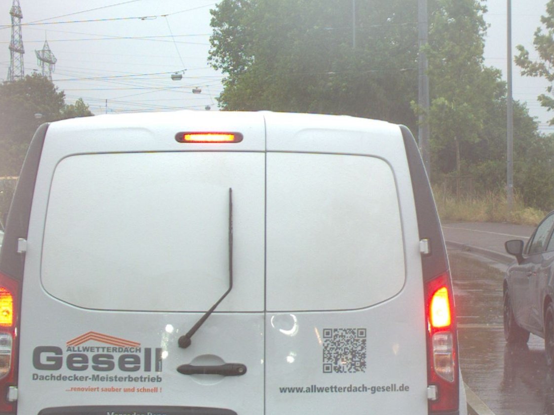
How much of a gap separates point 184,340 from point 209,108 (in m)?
0.79

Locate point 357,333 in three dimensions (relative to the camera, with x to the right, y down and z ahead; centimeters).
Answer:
(27, 43, 580)

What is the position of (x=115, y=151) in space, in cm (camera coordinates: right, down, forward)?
(-56, -19, 587)

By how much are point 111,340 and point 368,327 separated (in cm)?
88

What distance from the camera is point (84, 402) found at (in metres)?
5.80

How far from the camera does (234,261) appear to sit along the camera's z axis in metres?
5.78

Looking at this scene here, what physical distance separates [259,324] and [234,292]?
0.44ft

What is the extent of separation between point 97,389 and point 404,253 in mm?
1145

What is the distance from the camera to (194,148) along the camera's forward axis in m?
5.83

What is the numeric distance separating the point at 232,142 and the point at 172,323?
65 centimetres

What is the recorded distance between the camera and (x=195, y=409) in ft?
18.9

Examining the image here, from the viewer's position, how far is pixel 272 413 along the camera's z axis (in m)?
5.72

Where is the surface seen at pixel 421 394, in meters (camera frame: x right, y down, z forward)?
(0.50, 0.64, 5.80)

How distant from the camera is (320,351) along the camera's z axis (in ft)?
19.0

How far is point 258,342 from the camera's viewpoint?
18.9 ft

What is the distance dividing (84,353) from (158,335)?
0.27m

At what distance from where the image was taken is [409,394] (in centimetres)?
580

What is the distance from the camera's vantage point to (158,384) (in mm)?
5770
